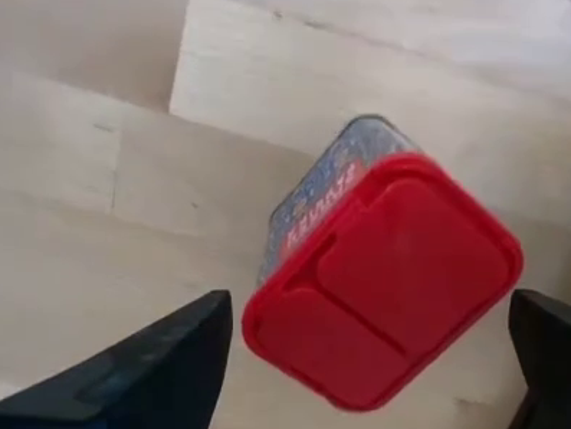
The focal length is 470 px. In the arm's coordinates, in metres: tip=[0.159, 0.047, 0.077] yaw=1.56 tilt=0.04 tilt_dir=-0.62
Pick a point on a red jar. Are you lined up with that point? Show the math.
Red jar: pixel (378, 278)
Spot straight below the gripper: (381, 303)
Error right in the picture ≈ -0.001 m
Error up in the picture ≈ 0.007 m
Picture right, in the arm's axes = (cos(yaw), sin(yaw)) = (cos(1.56), sin(1.56)) = (0.011, 1.000)
Picture up, in the arm's axes = (-sin(yaw), cos(yaw)) = (-1.000, 0.011)
Move = error right × picture right + error up × picture up = -0.001 × (0.011, 1.000) + 0.007 × (-1.000, 0.011) = (-0.007, -0.001) m
Goal = tip + move = (0.159, 0.047) + (-0.007, -0.001) = (0.152, 0.046) m
Length of the move = √((-0.007)² + (-0.001)²) = 0.007 m
Lined up (within 0.02 m)? 0.007 < 0.02, so yes
